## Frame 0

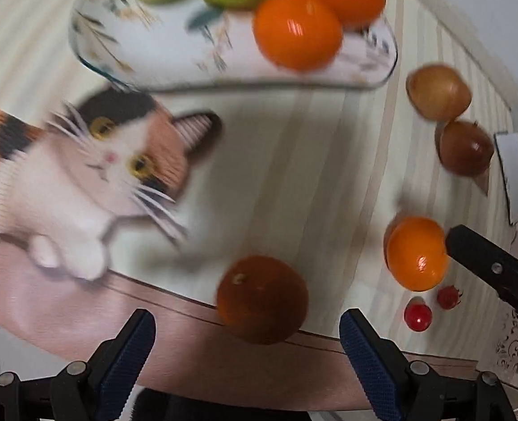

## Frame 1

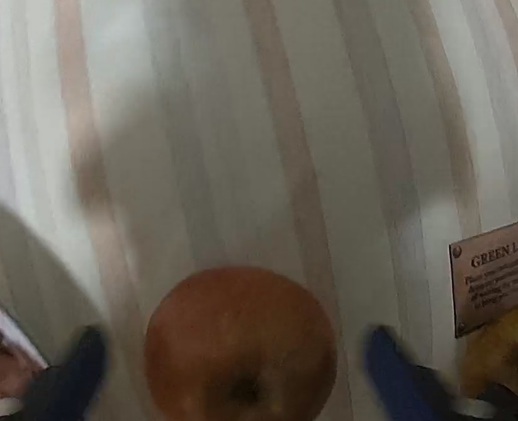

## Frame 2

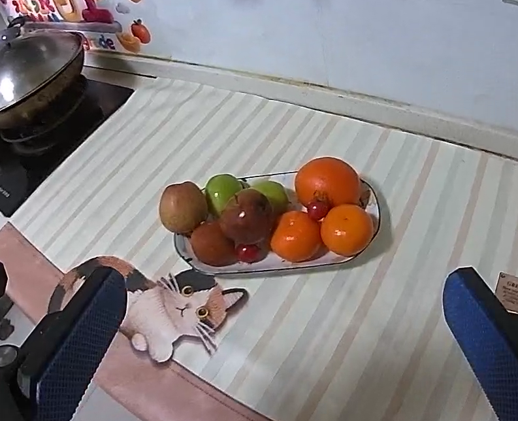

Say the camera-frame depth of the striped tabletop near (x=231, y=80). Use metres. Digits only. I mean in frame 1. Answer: 0.151
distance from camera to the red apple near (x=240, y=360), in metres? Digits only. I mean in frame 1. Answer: 0.097
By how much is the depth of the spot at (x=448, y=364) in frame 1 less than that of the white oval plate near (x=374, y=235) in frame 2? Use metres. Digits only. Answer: 0.328
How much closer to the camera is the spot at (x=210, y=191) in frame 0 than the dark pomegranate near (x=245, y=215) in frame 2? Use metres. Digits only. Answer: 0.290
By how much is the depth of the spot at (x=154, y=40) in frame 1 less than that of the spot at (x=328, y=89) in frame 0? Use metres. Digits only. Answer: 0.070
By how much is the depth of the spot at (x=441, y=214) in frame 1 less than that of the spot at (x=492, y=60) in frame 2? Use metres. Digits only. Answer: 0.295
